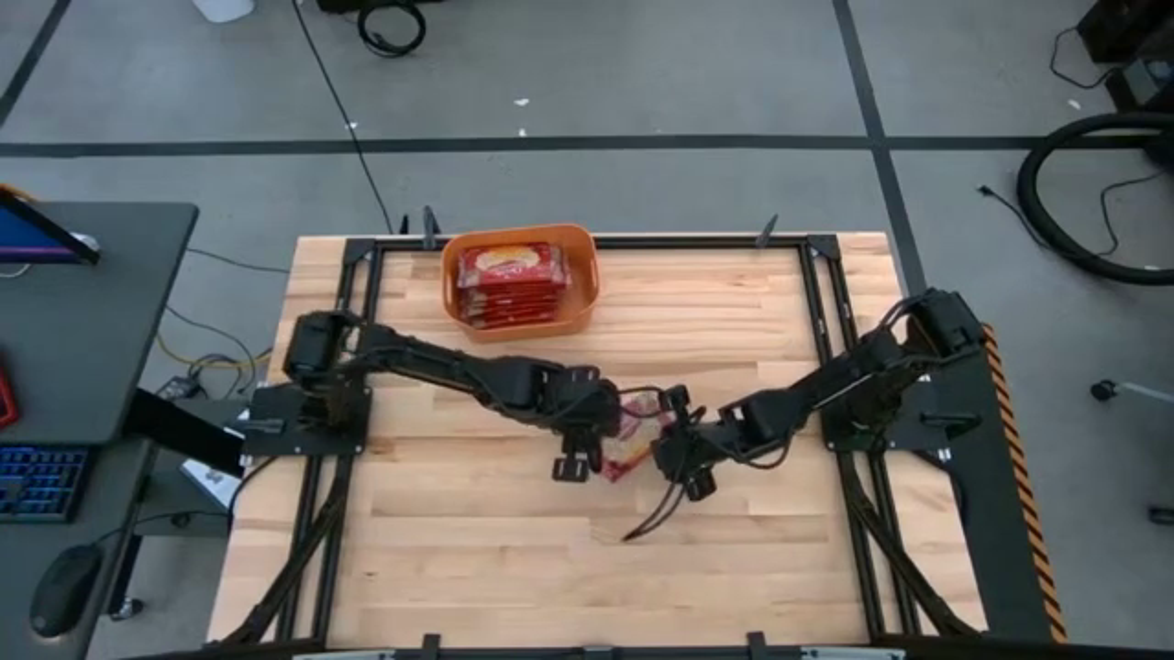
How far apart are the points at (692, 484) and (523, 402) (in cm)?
33.7
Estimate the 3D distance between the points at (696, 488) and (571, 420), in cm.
26.2
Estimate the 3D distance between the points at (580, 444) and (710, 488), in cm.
22.6
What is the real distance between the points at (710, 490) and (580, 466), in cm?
22.5
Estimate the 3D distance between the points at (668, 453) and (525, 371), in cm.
26.6
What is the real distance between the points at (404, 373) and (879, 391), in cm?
67.2
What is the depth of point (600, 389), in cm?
76.7
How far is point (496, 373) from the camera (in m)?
0.742
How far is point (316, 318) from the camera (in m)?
0.693
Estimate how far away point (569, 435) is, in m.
0.867
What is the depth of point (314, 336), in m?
0.684
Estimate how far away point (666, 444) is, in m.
0.874
